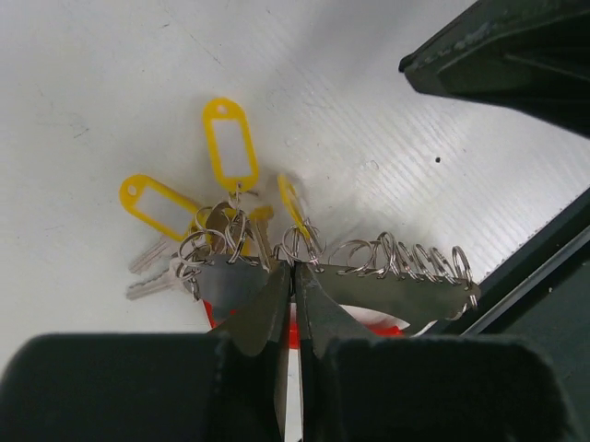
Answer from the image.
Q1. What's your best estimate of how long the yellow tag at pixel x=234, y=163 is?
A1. 4.7 cm

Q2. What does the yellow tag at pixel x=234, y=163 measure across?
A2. 2.2 cm

